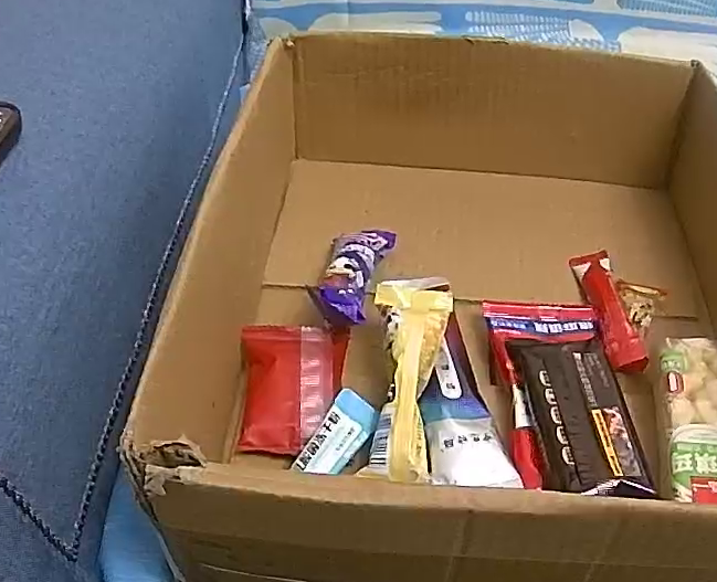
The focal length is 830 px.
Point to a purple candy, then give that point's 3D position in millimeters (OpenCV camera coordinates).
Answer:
(351, 275), at (-3, -8, 429)

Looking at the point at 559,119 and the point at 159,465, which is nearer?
the point at 159,465

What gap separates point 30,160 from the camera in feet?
1.253

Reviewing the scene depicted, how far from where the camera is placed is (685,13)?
0.744 meters

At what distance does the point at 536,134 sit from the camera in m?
0.541

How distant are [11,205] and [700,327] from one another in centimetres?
37.6

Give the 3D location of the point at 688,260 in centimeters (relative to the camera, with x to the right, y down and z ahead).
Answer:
(21.0, -2.5, 49.5)

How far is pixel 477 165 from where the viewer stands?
0.563 metres

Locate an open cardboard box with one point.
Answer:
(478, 543)

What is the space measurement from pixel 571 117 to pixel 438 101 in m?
0.089

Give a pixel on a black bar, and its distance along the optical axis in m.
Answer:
(580, 416), 0.372 m

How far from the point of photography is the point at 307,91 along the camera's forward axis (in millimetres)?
540

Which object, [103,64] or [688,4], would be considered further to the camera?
[688,4]

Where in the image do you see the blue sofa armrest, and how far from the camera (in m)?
(38, 204), 0.367 m

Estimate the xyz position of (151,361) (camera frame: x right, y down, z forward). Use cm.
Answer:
(-7.8, 2.6, 30.3)

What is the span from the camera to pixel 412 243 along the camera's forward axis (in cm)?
51.1

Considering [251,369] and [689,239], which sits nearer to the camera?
[251,369]

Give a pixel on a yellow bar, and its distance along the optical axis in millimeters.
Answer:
[412,361], 389 millimeters

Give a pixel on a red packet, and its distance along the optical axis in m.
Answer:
(286, 387), 0.399 m

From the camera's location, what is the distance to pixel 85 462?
34.9 cm

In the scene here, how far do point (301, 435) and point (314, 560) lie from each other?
0.100 metres

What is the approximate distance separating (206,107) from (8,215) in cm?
25.4

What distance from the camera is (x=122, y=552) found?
1.141 ft
